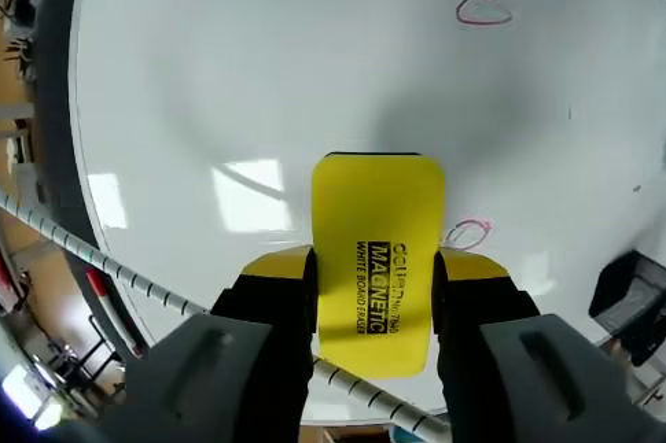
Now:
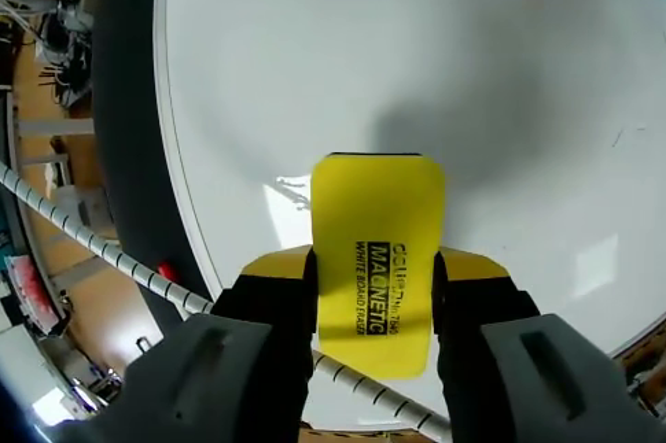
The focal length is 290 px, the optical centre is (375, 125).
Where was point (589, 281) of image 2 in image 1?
hidden
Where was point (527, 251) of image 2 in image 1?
hidden
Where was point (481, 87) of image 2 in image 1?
[292, 180]
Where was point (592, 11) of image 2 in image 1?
[453, 97]
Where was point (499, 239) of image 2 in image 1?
hidden
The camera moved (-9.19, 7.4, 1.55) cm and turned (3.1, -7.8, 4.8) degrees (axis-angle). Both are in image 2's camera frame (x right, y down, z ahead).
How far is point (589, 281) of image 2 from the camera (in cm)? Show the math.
In image 1: hidden, so can't triangulate
Depth by eye ≈ 16.6 cm
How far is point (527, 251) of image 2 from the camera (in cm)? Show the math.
In image 1: hidden, so can't triangulate
Depth by eye ≈ 17.0 cm
